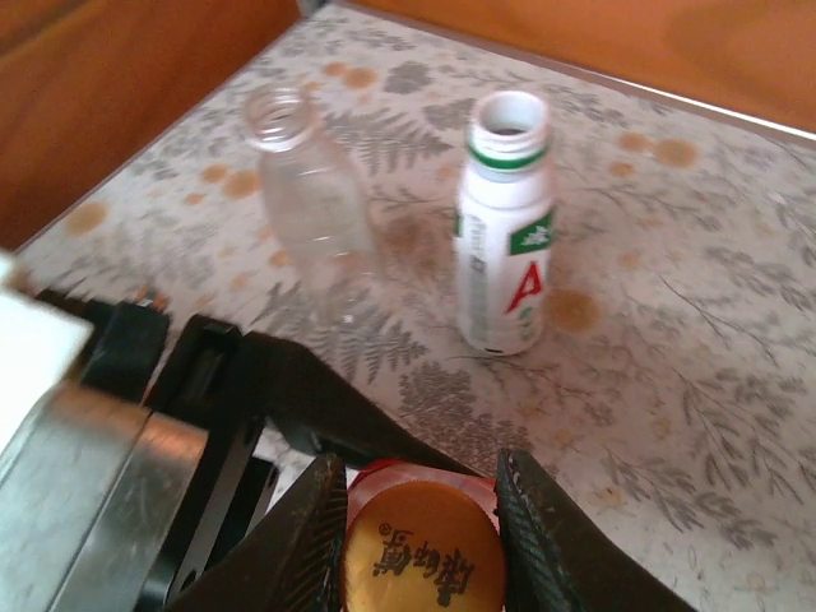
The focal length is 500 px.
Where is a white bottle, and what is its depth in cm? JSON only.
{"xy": [506, 242], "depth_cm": 26.9}
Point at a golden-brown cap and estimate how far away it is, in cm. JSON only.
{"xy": [425, 564], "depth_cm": 7.5}
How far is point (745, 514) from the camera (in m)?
0.308
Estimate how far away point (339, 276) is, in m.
0.367
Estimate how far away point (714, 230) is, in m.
0.417
